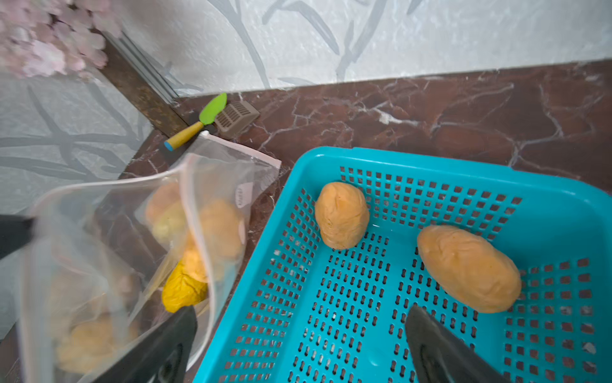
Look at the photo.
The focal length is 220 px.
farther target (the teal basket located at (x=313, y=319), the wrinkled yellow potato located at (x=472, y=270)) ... The teal basket.
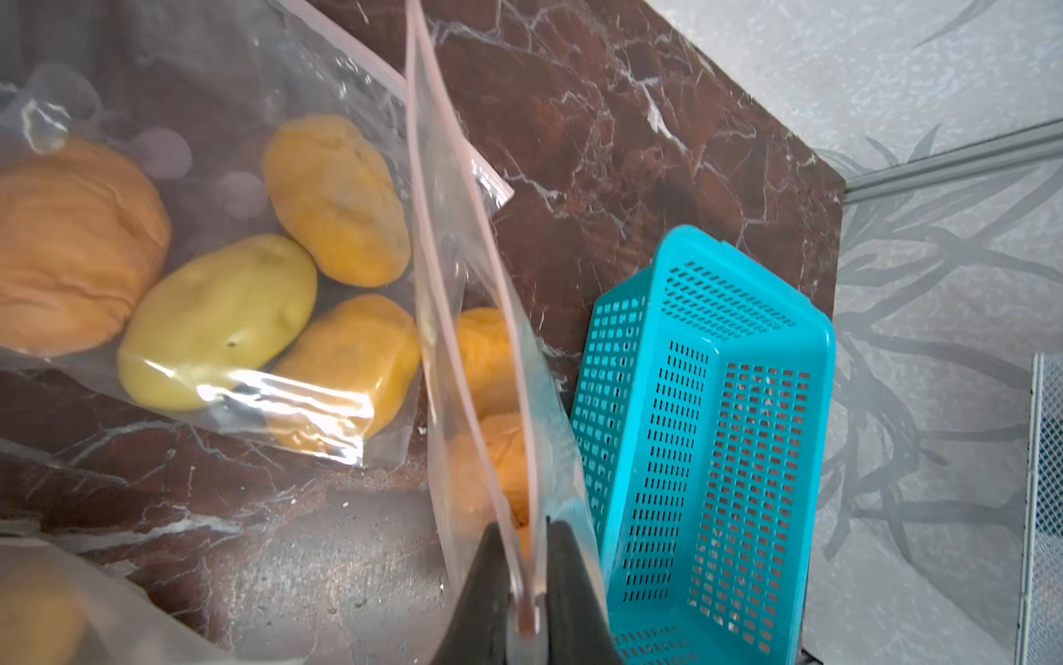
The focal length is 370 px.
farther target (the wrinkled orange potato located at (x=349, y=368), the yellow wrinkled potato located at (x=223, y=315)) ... The wrinkled orange potato.
